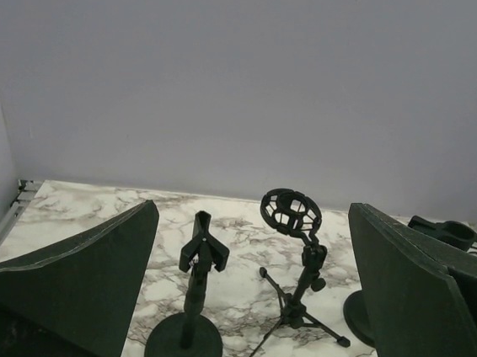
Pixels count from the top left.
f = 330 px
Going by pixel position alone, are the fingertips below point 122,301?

Nope.

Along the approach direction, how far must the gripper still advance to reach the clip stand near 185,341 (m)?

0.027

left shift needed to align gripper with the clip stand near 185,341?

Yep.

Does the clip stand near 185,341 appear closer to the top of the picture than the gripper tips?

Nope.

